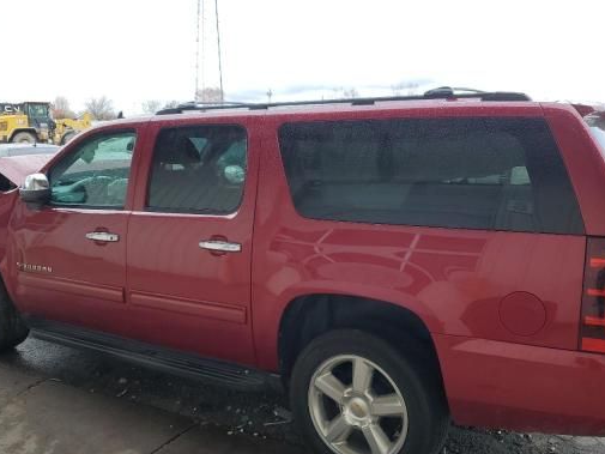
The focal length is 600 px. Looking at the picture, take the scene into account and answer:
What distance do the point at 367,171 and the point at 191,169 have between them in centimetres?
112

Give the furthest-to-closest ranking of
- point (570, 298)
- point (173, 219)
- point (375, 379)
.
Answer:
1. point (173, 219)
2. point (375, 379)
3. point (570, 298)

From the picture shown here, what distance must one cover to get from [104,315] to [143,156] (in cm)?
103

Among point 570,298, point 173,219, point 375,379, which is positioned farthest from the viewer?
point 173,219

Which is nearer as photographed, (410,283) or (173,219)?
(410,283)

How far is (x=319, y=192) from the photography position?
282 centimetres

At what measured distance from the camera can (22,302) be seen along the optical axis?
4.18 m

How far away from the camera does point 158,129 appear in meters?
3.50

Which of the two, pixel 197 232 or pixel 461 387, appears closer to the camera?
pixel 461 387

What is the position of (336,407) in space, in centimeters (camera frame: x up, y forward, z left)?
(-90, 294, -17)

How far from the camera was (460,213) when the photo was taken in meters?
2.45

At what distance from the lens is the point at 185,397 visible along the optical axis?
3844 mm

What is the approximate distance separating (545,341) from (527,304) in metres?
0.16

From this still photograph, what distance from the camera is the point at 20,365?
435cm

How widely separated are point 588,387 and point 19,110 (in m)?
37.6

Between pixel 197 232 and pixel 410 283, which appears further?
pixel 197 232

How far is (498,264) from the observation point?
2.32 m

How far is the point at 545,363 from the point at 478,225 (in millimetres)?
593

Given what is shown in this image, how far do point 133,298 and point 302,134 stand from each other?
4.75ft

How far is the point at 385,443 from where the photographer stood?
8.98ft

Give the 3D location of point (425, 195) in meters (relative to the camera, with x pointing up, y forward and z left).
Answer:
(0.13, 2.55, -0.53)

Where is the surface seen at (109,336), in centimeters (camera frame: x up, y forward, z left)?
(-69, 380, 122)

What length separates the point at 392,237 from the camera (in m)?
2.56
